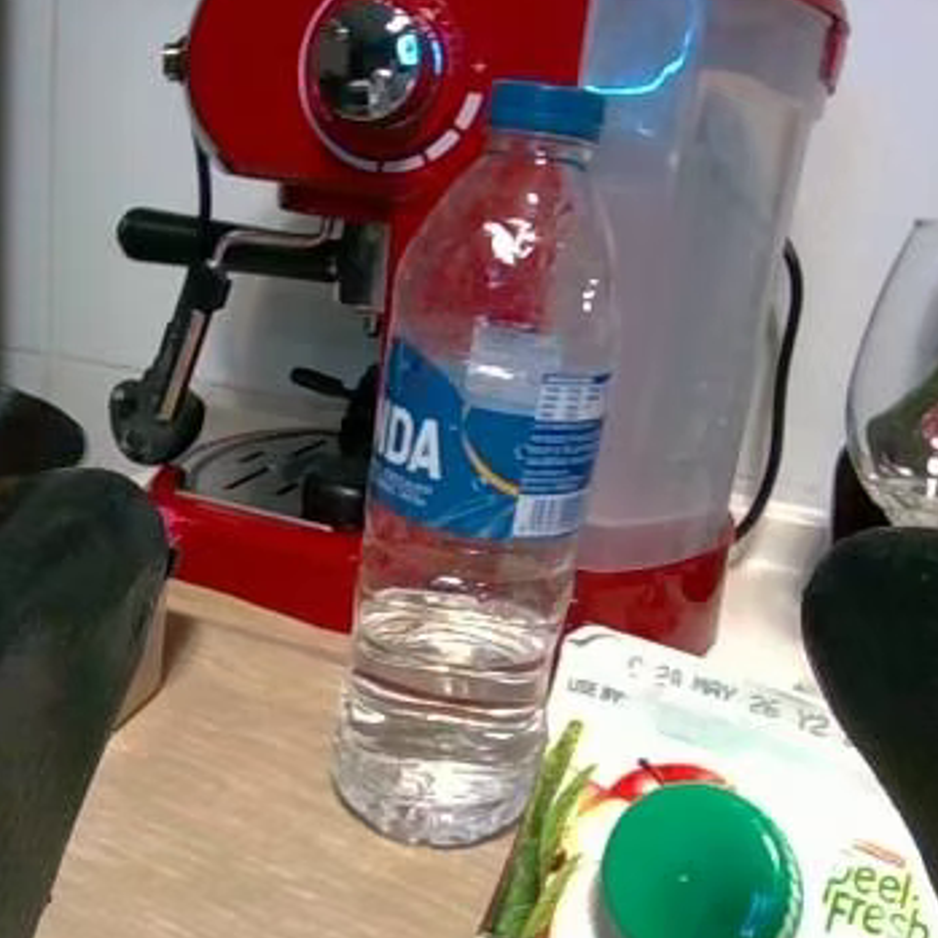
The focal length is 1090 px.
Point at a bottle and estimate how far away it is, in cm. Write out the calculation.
Position in the image: (498, 353)
Edges: (435, 841), (533, 84)
Size in pixels = √((533 − 435)² + (841 − 84)²) = 763 px
Real size ≈ 21.3 cm
Depth = focal length × real size ÷ size in pixels = 1090 × 21.3 ÷ 763 = 30.4 cm
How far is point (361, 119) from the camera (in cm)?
40.9
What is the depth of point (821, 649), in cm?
10.1
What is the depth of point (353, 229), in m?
0.503
